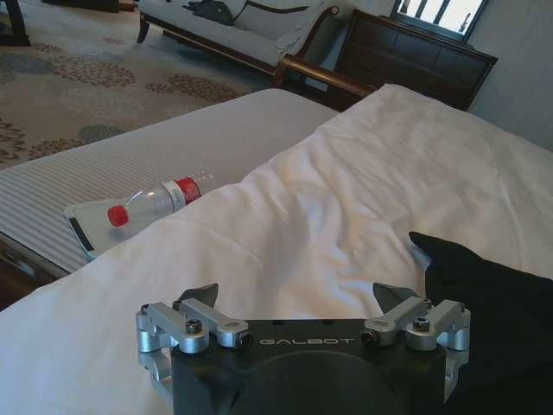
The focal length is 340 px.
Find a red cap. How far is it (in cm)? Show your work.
Position in the image: (117, 215)
Opposite edges: (113, 206), (123, 225)
Size in pixels = √((123 − 113)² + (225 − 206)²) = 21 px
Real size ≈ 3.3 cm
Depth = focal length × real size ÷ size in pixels = 340 × 3.3 ÷ 21 = 53.4 cm
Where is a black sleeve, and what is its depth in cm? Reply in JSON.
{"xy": [492, 294], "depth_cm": 34.4}
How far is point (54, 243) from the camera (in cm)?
48.8
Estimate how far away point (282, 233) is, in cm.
36.0
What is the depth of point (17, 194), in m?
0.550
